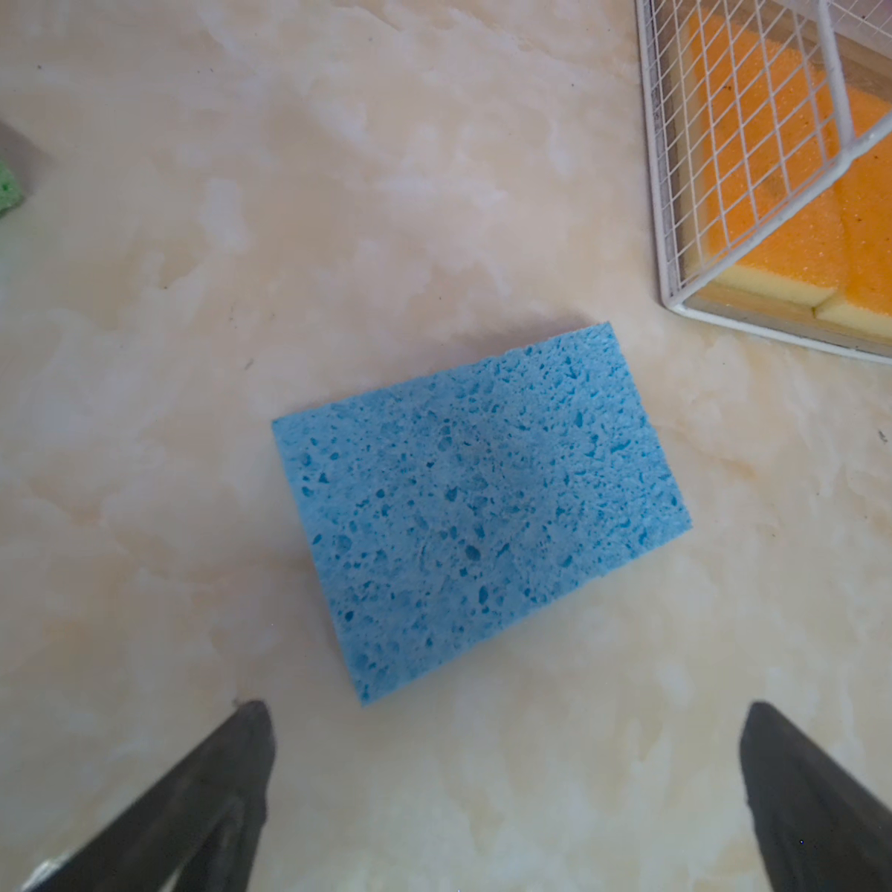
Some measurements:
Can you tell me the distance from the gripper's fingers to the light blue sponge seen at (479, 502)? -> 67 millimetres
